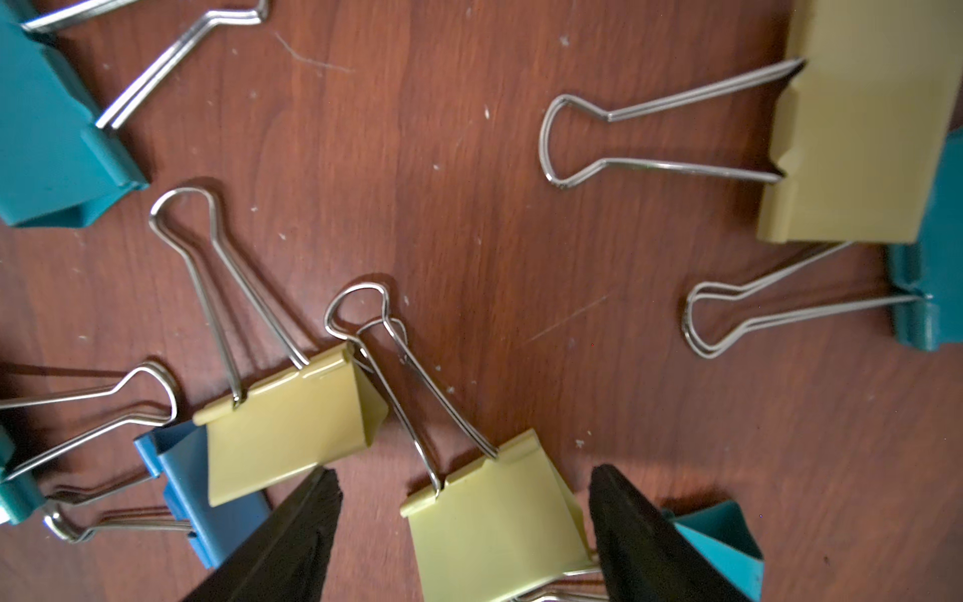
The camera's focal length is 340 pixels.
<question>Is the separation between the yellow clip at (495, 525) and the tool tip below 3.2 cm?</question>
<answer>yes</answer>
